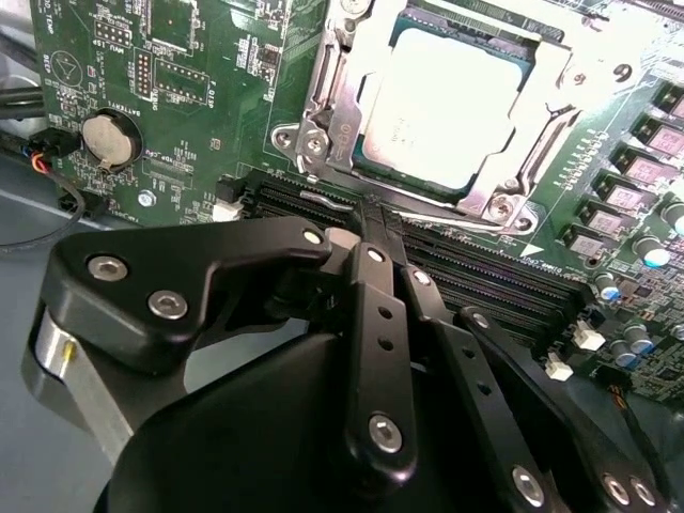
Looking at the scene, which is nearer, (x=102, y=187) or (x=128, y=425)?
(x=128, y=425)

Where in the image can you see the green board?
(161, 64)

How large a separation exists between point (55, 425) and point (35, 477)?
14 mm

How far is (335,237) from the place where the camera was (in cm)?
12.2

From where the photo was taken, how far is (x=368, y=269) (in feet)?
0.349

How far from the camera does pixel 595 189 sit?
5.74 inches

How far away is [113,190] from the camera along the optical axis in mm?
183

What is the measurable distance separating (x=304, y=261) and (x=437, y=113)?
0.067 m

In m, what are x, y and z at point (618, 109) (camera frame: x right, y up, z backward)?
(0.086, 0.045, -0.130)

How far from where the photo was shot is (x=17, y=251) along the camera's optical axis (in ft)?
0.535

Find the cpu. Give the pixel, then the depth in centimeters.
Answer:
(454,102), 13.1 centimeters

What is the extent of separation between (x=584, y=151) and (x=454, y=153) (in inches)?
1.69

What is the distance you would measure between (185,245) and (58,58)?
122mm

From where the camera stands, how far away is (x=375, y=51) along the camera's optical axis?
12.7cm

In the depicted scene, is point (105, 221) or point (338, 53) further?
point (105, 221)

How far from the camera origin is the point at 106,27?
14.4 centimetres

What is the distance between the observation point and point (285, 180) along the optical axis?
0.165 m

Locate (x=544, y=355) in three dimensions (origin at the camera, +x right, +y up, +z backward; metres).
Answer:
(0.086, -0.042, -0.176)

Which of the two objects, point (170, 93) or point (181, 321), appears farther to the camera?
point (170, 93)
